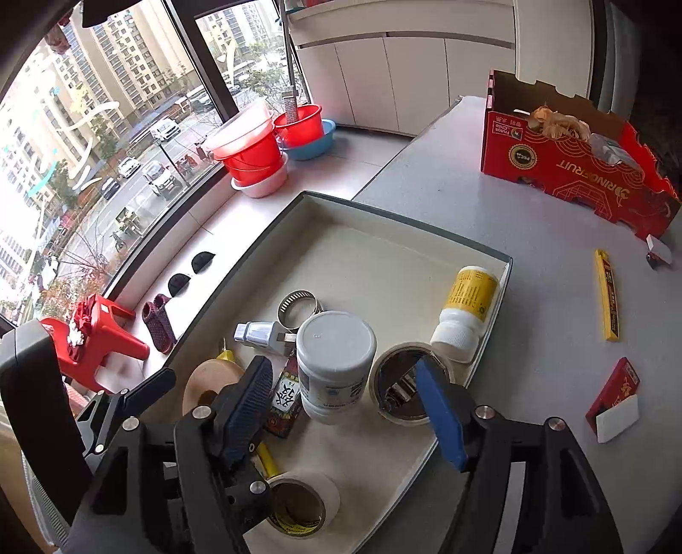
(1) Which is further into the scene, the grey tabletop at pixel (532, 238) or the spot at (334, 313)?
Solution: The grey tabletop at pixel (532, 238) is further.
(2) Pick the nearer of the spot at (321, 335) and the spot at (197, 145).
Solution: That's the spot at (321, 335).
(3) How far away from the viewer does the spot at (195, 432) sit? Give it in centimeters.
Solution: Roughly 6.1 centimetres from the viewpoint.
(4) Tell me the distance from the camera to the spot at (350, 392). Give it in centimeters.
Solution: 12.2 centimetres.
(5) Give an estimate of the distance between the grey tabletop at pixel (532, 238) and the spot at (321, 335). Give it in centimeters.
Solution: ~22.8 centimetres
